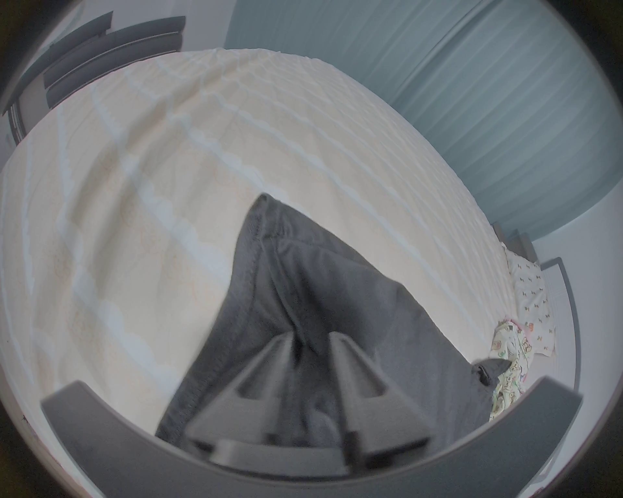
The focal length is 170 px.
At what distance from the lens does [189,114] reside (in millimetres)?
135

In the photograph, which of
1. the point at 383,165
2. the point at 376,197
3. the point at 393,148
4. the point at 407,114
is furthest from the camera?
the point at 407,114

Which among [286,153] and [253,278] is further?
[286,153]

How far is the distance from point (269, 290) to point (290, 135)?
0.192m

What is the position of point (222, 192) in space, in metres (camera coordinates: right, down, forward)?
(-0.072, -0.046, 0.124)

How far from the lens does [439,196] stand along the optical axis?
353 mm

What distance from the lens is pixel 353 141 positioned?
25.3 centimetres

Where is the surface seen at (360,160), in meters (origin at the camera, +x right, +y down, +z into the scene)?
(0.076, -0.134, 0.233)

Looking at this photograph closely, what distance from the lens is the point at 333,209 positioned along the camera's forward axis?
16.6 centimetres

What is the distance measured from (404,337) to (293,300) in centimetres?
11.1

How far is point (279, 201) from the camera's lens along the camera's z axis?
13.8cm

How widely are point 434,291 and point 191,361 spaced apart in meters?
0.268

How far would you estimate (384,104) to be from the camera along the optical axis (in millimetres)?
614

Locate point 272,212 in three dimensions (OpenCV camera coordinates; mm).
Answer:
(-29, -28, 127)

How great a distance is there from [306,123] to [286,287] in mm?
241

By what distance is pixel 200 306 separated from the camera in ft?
0.295

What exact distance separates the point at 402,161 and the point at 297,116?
25.0 cm

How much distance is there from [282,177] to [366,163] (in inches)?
6.01

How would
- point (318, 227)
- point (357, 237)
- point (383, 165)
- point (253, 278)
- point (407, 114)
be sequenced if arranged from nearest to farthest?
point (253, 278), point (318, 227), point (357, 237), point (383, 165), point (407, 114)

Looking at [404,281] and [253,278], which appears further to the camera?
[404,281]

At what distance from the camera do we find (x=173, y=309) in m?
0.082

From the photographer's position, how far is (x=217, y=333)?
85 mm

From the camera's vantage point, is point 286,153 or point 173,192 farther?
point 286,153
